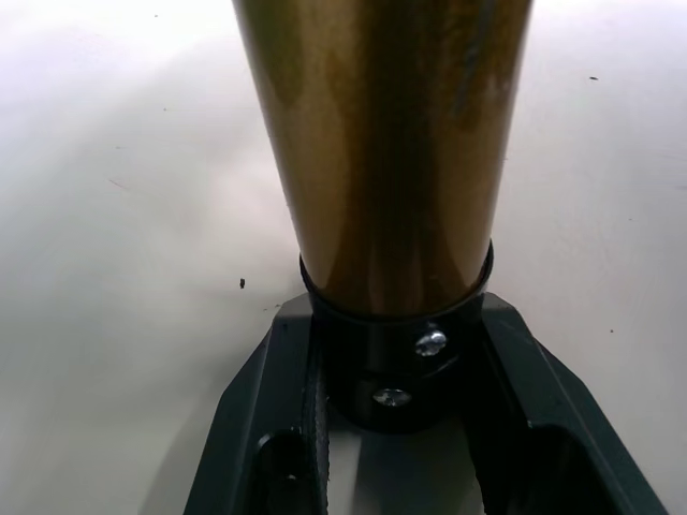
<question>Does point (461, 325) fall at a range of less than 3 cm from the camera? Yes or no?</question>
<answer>No.</answer>
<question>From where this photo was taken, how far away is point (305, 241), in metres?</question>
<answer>0.062 m.</answer>
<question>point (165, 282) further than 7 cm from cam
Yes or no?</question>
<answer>Yes.</answer>
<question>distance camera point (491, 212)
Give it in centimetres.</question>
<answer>5.9 cm.</answer>
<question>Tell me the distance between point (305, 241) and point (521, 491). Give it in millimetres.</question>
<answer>49 mm.</answer>
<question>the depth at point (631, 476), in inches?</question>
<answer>2.2 in.</answer>
